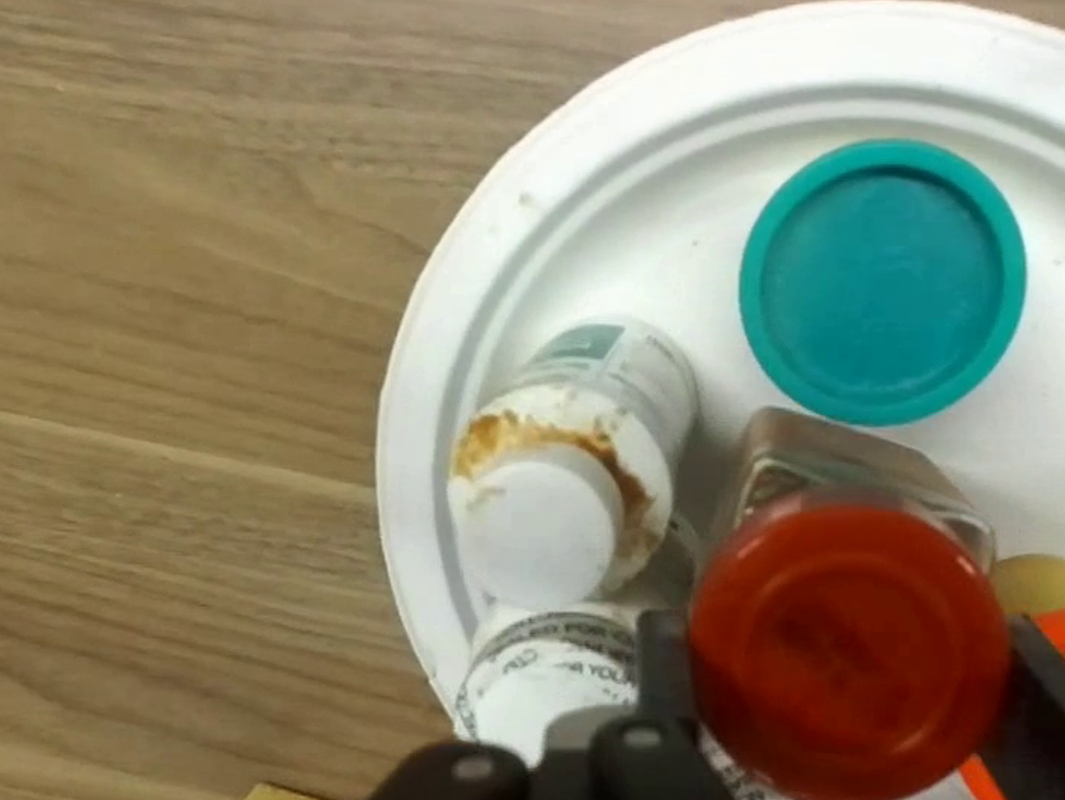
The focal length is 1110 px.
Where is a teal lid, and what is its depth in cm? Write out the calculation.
Position in the image: (883, 269)
Opposite edges: (739, 283), (1025, 283)
Span in pixels = 1025 - 739 = 286 px
Real span ~ 5.0 cm
Depth = focal length * real span / span in pixels = 1110 * 5.0 / 286 = 19.4 cm
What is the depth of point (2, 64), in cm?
26.0
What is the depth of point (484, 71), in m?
0.247
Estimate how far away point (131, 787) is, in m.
0.330
